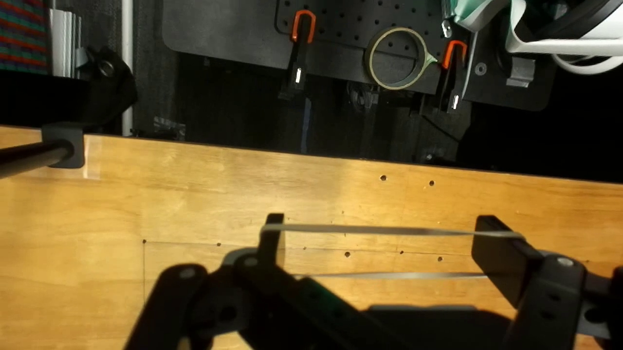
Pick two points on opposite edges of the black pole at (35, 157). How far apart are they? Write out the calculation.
Real size ≈ 3.1 cm
Opposite edges: (33, 143), (38, 168)
Apparent size = √((38 - 33)² + (168 - 143)²) = 25 px
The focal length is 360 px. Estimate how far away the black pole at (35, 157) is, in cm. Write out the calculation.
Distance = focal length × real size / apparent size = 360 × 3.1 / 25 = 44.6 cm
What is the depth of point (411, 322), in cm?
9.1
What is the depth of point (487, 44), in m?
0.537
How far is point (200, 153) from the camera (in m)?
0.506
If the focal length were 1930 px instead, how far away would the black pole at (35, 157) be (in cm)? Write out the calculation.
Distance = focal length × real size / apparent size = 1930 × 3.1 / 25 = 239.3 cm
